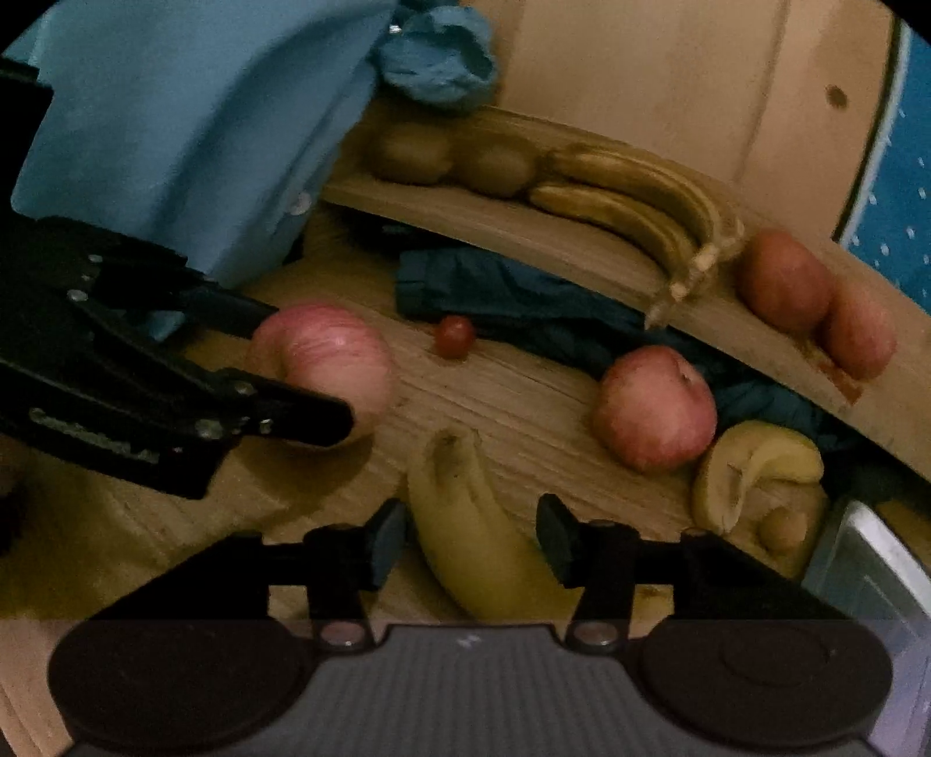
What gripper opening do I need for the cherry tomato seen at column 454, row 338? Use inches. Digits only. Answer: 0.9
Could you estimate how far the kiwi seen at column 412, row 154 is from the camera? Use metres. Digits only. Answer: 0.275
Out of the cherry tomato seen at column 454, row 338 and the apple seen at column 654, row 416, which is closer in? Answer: apple
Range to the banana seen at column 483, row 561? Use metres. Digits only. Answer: 0.124
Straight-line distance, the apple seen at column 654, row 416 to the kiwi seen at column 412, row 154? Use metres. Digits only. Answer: 0.244
